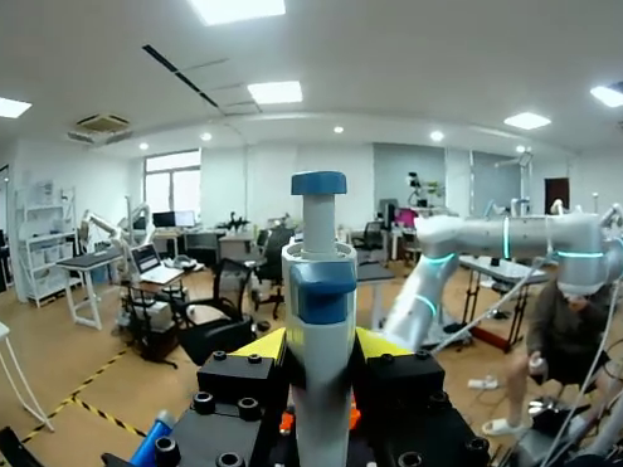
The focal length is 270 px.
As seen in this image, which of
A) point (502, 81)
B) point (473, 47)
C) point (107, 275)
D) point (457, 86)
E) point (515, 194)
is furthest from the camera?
point (515, 194)

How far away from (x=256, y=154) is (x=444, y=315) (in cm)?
441.6

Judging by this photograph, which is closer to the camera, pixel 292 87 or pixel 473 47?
pixel 473 47

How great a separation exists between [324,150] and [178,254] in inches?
144.38

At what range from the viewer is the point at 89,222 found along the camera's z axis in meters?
1.97

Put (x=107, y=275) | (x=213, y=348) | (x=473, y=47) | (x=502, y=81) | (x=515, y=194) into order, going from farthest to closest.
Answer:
(x=515, y=194) → (x=107, y=275) → (x=502, y=81) → (x=473, y=47) → (x=213, y=348)

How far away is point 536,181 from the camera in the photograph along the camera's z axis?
15.960ft

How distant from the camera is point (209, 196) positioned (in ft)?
17.02

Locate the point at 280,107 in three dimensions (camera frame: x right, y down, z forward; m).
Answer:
(-0.456, -1.788, 3.492)

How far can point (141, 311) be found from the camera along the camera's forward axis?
2.24 metres

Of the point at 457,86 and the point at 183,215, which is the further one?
the point at 183,215

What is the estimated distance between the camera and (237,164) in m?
5.15

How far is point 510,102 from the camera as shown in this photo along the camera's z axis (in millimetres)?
2425

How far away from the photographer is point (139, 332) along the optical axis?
196.0cm

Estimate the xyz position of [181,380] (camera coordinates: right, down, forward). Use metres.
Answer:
(-1.014, 1.145, 1.674)

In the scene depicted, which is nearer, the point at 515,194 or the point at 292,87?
the point at 292,87

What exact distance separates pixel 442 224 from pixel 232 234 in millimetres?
4002

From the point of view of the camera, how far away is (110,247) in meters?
2.93

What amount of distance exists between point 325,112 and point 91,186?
4.56m

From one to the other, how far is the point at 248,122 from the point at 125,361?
11.596 ft

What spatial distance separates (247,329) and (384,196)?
4433mm

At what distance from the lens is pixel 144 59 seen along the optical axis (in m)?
1.61

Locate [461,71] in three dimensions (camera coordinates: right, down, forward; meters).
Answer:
(1.493, -1.634, 2.008)
